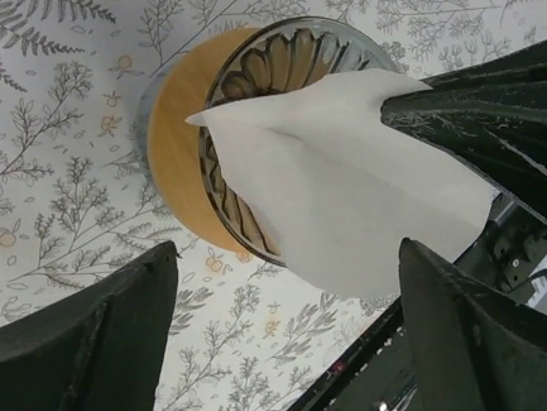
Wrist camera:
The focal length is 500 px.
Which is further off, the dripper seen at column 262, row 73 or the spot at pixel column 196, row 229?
Out of the dripper seen at column 262, row 73 and the spot at pixel column 196, row 229, the one further from the camera is the spot at pixel column 196, row 229.

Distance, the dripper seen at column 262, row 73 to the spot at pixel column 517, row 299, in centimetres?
The dripper seen at column 262, row 73 and the spot at pixel column 517, row 299 sit about 44.8 cm from each other.

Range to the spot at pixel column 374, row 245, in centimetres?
Seen from the camera, the spot at pixel column 374, row 245 lies at a depth of 19.3 cm.

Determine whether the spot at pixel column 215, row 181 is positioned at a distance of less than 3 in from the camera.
no

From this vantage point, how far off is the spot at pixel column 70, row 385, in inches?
Relative to the camera, the spot at pixel column 70, row 385 sits at a depth of 3.1 in.

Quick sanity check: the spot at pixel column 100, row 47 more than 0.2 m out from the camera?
yes

